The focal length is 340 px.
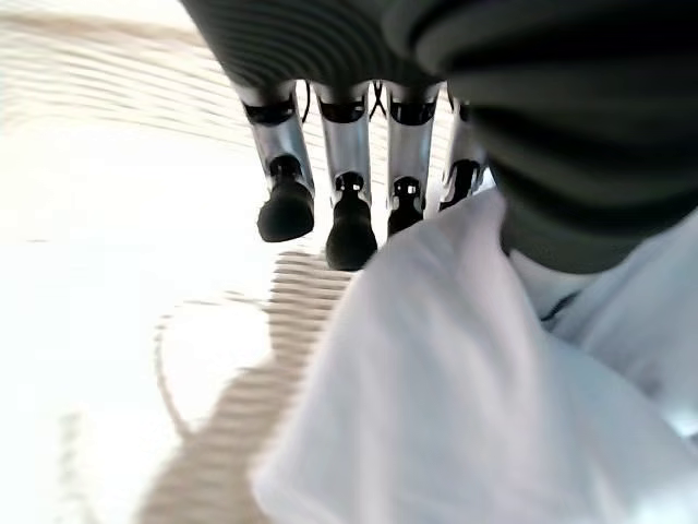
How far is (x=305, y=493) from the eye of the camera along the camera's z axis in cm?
10.0

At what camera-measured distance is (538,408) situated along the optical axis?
85mm

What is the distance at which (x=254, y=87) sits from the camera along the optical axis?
8.9 centimetres

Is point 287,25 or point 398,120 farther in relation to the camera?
point 398,120

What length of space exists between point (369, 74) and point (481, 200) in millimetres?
46

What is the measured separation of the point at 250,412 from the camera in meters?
0.20

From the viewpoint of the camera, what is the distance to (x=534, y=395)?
0.280ft

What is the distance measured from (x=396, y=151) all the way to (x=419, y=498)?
0.12m

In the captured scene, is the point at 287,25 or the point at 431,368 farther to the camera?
the point at 431,368

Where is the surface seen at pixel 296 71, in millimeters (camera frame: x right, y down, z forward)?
(-14, -48, 79)

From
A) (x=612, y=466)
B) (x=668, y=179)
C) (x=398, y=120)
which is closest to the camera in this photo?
(x=668, y=179)

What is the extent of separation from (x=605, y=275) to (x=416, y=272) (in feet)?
0.16

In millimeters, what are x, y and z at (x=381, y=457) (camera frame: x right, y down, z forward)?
(7, 49, 95)

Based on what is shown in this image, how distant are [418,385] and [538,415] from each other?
0.098 feet

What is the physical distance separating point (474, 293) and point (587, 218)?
0.04m

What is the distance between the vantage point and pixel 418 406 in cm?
9.4

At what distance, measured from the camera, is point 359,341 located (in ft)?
0.33

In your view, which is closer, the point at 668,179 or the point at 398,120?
the point at 668,179

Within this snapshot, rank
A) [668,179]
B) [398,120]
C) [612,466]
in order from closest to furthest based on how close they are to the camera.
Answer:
[668,179] → [612,466] → [398,120]

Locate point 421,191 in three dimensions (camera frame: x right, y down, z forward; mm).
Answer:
(28, -38, 145)

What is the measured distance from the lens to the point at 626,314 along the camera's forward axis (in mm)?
92

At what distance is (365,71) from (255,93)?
4.5cm

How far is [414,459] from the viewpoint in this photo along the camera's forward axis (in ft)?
0.30
